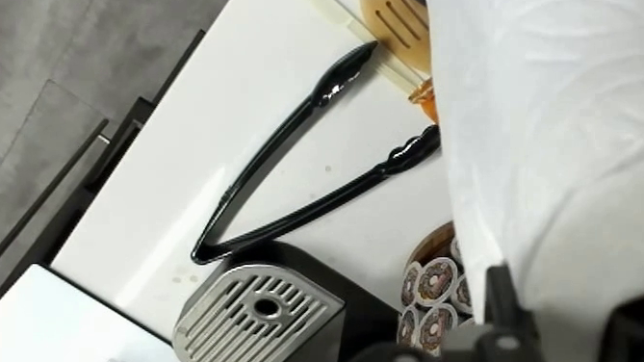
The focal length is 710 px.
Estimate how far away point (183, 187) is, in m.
0.696
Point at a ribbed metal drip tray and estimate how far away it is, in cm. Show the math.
Pixel: (257, 311)
Endpoints: (213, 277), (285, 358)
Size in the image = sqrt((285 - 213)**2 + (358 - 277)**2) = 108 px
Physical size ~ 12.0 cm
Distance from the camera = focal length * physical size / size in the image = 710 * 12.0 / 108 = 78.9 cm
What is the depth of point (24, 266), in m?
0.786
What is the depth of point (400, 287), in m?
0.770
